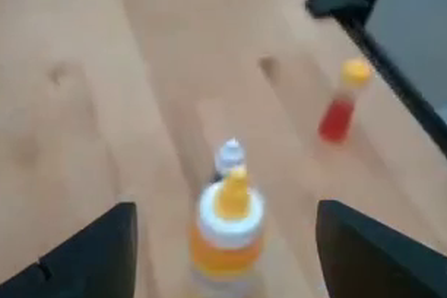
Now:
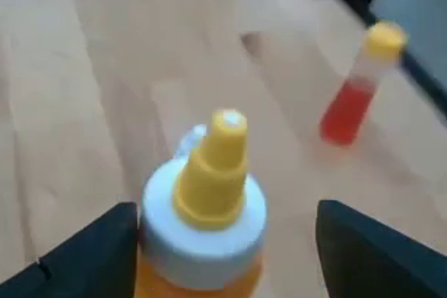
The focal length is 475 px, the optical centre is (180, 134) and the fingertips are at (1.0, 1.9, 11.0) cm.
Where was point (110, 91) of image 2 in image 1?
[168, 111]
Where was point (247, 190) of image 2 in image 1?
[251, 198]
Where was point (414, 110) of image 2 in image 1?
[393, 109]
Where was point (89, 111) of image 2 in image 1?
[154, 127]
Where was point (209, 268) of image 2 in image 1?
[234, 238]
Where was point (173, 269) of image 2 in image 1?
[214, 238]
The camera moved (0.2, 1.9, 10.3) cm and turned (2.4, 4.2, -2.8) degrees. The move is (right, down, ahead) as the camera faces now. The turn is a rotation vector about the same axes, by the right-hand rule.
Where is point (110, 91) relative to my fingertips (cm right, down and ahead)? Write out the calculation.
In image 1: (168, 111)
Lens distortion: small
With the camera's turn undone = (168, 111) rotated by (-2.4, -4.2, 2.8) degrees = (134, 129)
Parallax in y = 129 - 91 = 38 px
Pixels from centre = 129 - 134 = -5 px
Depth = (focal length * move down - pixels from centre * move ahead) / parallax = (475 * 1.9 - (-5) * 10.3) / 38 = (902.5 - (-51.5)) / 38 = 954 / 38 = 25.1 cm
Right of the camera = (x - centre x) * depth / focal length = (110 - 180) * 25.1 / 475 = -3.7 cm
Down from the camera = (y - centre y) * depth / focal length = (91 - 134) * 25.1 / 475 = -2.3 cm
Offset = (right, down, depth) - fingertips = (-3.7, -2.3, 25.1) - (1.0, 1.9, 11.0) = (-4.7, -4.2, 14.1) cm
Is that point where the fingertips would close? no
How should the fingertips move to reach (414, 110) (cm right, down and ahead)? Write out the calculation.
In image 1: (393, 109)
Lens distortion: small
With the camera's turn undone = (393, 109) rotated by (-2.4, -4.2, 2.8) degrees = (353, 139)
Parallax in x = 353 - 414 = -61 px
Pixels from centre = 353 - 180 = 173 px
Depth = (focal length * move right - pixels from centre * move ahead) / parallax = (475 * 0.2 - 173 * 10.3) / (-61) = (95 - 1781.9) / (-61) = -1686.9 / (-61) = 27.7 cm
Right of the camera = (x - centre x) * depth / focal length = (414 - 180) * 27.7 / 475 = 13.6 cm
Down from the camera = (y - centre y) * depth / focal length = (110 - 134) * 27.7 / 475 = -1.4 cm
Offset = (right, down, depth) - fingertips = (13.6, -1.4, 27.7) - (1.0, 1.9, 11.0) = (12.6, -3.3, 16.7) cm
Is that point where the fingertips would close? no
